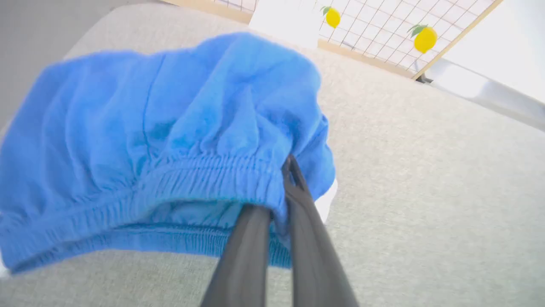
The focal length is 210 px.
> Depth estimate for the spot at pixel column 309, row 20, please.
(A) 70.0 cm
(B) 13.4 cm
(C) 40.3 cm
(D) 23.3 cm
(A)
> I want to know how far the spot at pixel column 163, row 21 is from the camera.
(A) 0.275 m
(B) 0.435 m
(A)
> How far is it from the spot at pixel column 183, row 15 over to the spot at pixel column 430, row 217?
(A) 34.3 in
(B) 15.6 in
(B)
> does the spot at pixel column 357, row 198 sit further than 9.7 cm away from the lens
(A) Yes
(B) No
(A)
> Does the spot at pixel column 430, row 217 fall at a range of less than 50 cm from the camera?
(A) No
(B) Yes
(B)
